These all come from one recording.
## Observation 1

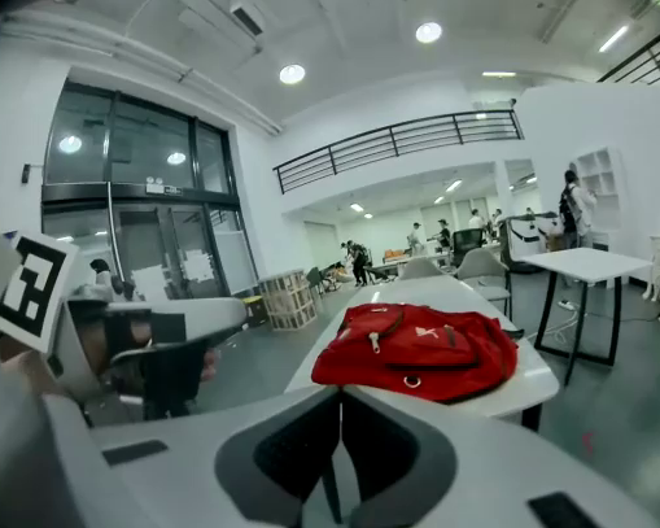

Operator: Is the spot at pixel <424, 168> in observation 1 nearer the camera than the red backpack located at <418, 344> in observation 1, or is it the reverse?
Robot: The red backpack located at <418, 344> in observation 1
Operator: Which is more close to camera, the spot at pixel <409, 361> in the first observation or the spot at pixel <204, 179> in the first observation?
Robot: The spot at pixel <409, 361> in the first observation
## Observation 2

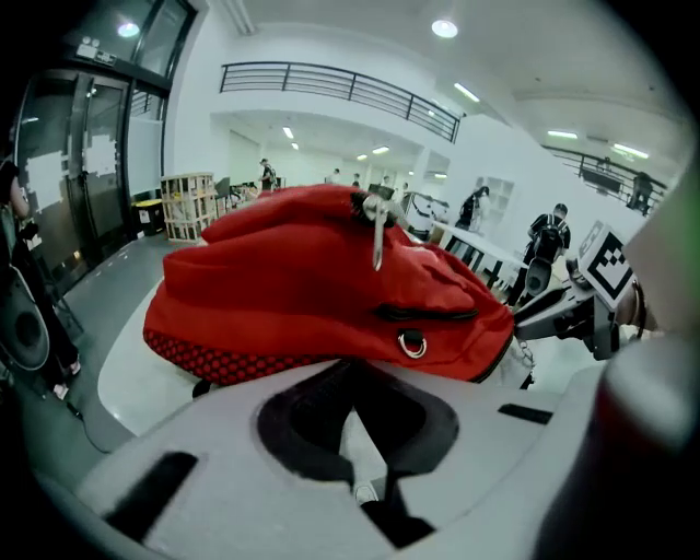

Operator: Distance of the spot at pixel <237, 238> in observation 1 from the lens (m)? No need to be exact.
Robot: About 4.0 meters
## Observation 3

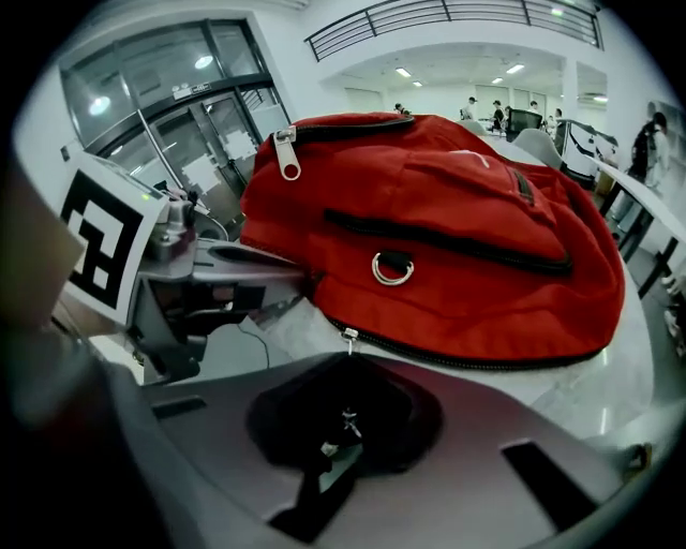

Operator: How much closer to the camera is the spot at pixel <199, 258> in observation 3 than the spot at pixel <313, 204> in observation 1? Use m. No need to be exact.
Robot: 4.9 meters
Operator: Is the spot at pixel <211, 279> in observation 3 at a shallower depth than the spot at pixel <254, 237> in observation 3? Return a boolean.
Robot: True
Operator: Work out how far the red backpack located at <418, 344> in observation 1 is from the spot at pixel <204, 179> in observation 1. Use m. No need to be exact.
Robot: About 4.5 meters
